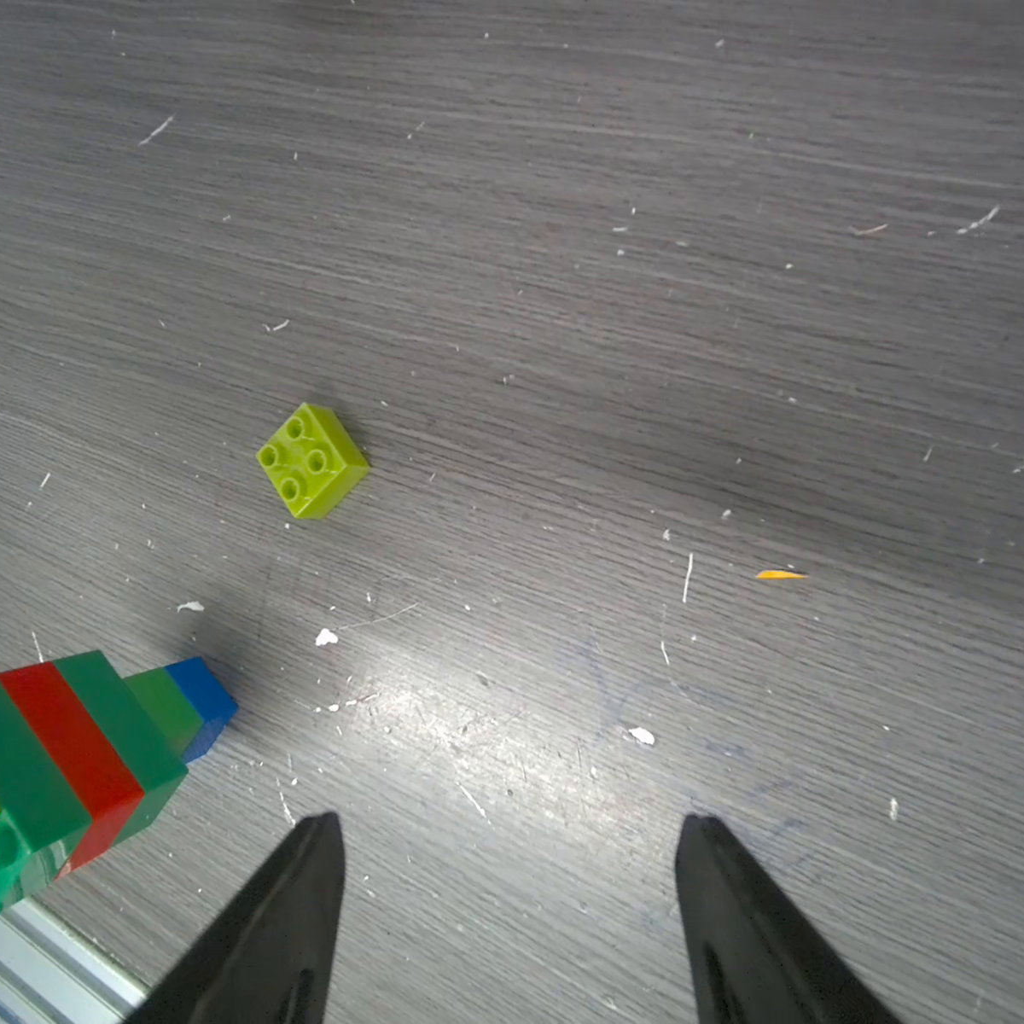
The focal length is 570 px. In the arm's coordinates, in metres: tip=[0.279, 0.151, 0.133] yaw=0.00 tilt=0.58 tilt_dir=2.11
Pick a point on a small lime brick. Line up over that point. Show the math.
Small lime brick: at (314, 463)
Going straight down, the gripper lands at: (634, 674)
Gap right in the picture ~ -0.125 m
Gap up in the picture ~ 0.075 m
Picture right, in the arm's axes = (cos(yaw), sin(yaw)) = (cos(0.00), sin(0.00)) = (1.000, 0.000)
Picture up, in the arm's axes = (-sin(yaw), cos(yaw)) = (0.000, 1.000)
Move = gap right * picture right + gap up * picture up = -0.125 * (1.000, 0.000) + 0.075 * (0.000, 1.000) = (-0.125, 0.075) m
Target = tip + move = (0.279, 0.151) + (-0.125, 0.075) = (0.154, 0.226) m
Length of the move = sqrt((-0.125)**2 + 0.075**2) = 0.146 m
Lined up before moving (within 0.02 m)? 0.146 >= 0.02, so no
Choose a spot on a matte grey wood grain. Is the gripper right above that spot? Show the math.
Matte grey wood grain: at (502, 229)
Going straight down, the gripper lands at: (634, 674)
Gap right in the picture ~ -0.051 m
Gap up in the picture ~ 0.161 m
Picture right, in the arm's axes = (cos(yaw), sin(yaw)) = (cos(0.00), sin(0.00)) = (1.000, 0.000)
Picture up, in the arm's axes = (-sin(yaw), cos(yaw)) = (0.000, 1.000)
Move = gap right * picture right + gap up * picture up = -0.051 * (1.000, 0.000) + 0.161 * (0.000, 1.000) = (-0.051, 0.161) m
Target = tip + move = (0.279, 0.151) + (-0.051, 0.161) = (0.228, 0.312) m
Length of the move = sqrt((-0.051)**2 + 0.161**2) = 0.169 m
Lined up (within 0.02 m)? 0.169 >= 0.02, so no
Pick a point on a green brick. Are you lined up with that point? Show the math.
Green brick: at (115, 709)
Going straight down, the gripper lands at: (634, 674)
Gap right in the picture ~ -0.188 m
Gap up in the picture ~ -0.015 m
Picture right, in the arm's axes = (cos(yaw), sin(yaw)) = (cos(0.00), sin(0.00)) = (1.000, 0.000)
Picture up, in the arm's axes = (-sin(yaw), cos(yaw)) = (0.000, 1.000)
Move = gap right * picture right + gap up * picture up = -0.188 * (1.000, 0.000) + (-0.015) * (0.000, 1.000) = (-0.188, -0.015) m
Target = tip + move = (0.279, 0.151) + (-0.188, -0.015) = (0.091, 0.136) m
Length of the move = sqrt((-0.188)**2 + (-0.015)**2) = 0.189 m
Lined up (within 0.02 m)? 0.189 >= 0.02, so no
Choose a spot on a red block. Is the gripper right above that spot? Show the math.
Red block: at (69, 734)
Going straight down, the gripper lands at: (634, 674)
Gap right in the picture ~ -0.187 m
Gap up in the picture ~ -0.018 m
Picture right, in the arm's axes = (cos(yaw), sin(yaw)) = (cos(0.00), sin(0.00)) = (1.000, 0.000)
Picture up, in the arm's axes = (-sin(yaw), cos(yaw)) = (0.000, 1.000)
Move = gap right * picture right + gap up * picture up = -0.187 * (1.000, 0.000) + (-0.018) * (0.000, 1.000) = (-0.187, -0.018) m
Target = tip + move = (0.279, 0.151) + (-0.187, -0.018) = (0.092, 0.133) m
Length of the move = sqrt((-0.187)**2 + (-0.018)**2) = 0.188 m
Lined up (within 0.02 m)? 0.188 >= 0.02, so no
